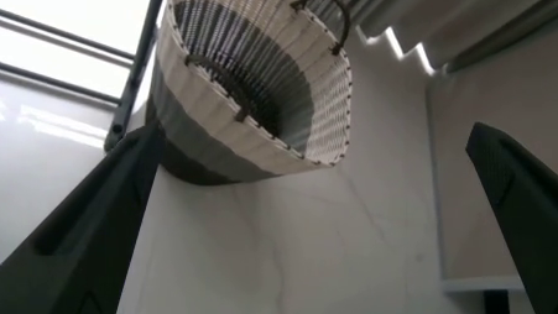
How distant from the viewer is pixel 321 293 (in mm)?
1183

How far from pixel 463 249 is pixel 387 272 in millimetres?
280

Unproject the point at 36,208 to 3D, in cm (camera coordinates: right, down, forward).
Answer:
(-56.1, 11.8, 93.6)

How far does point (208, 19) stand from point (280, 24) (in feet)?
0.609

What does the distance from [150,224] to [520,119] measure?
3.903 ft

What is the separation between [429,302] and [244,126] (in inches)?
38.72

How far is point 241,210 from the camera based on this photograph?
115.1cm

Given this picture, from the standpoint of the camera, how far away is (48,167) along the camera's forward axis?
971mm

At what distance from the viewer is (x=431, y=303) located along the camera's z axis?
133.6 cm

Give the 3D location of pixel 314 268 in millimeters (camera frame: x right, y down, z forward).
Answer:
(105, 328, 1195)

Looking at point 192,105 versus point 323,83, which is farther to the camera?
point 323,83

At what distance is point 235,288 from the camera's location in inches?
42.62

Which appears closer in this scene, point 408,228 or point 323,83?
point 323,83

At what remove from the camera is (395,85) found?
1.574m

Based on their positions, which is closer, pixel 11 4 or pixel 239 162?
pixel 239 162

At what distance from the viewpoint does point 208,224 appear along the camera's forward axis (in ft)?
3.610

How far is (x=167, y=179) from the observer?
1.084m

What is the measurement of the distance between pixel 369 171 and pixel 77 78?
3.088 feet

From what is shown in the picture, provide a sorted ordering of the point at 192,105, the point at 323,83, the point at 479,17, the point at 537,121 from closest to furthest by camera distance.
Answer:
the point at 192,105, the point at 323,83, the point at 537,121, the point at 479,17

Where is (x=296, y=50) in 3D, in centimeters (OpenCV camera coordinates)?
(4.2, -25.9, 96.6)

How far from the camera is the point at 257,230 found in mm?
1154

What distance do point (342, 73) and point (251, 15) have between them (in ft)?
0.874

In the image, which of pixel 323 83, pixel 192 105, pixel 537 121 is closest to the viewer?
pixel 192 105
